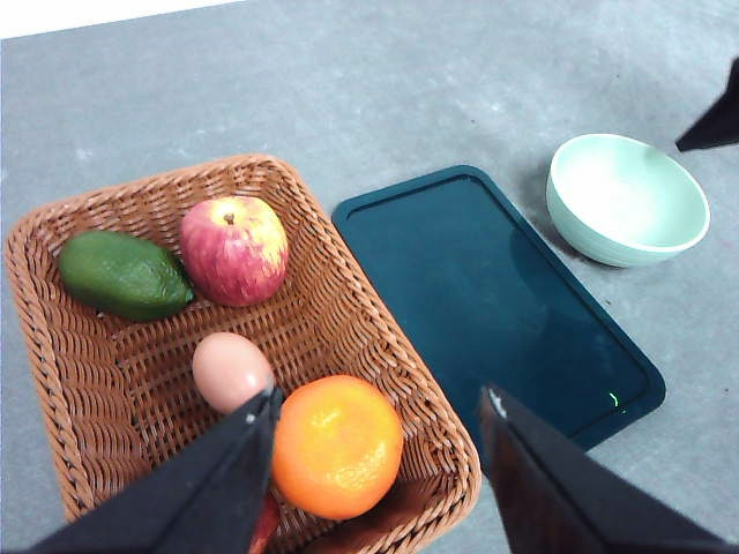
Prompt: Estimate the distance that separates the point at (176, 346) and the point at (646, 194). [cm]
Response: 44.7 cm

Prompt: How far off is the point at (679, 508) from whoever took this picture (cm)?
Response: 35.4 cm

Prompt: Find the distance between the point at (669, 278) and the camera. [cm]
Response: 47.7 cm

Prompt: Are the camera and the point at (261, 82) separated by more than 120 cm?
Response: no

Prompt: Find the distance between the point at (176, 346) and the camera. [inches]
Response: 14.3 in

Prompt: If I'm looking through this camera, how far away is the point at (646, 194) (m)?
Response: 0.517 m

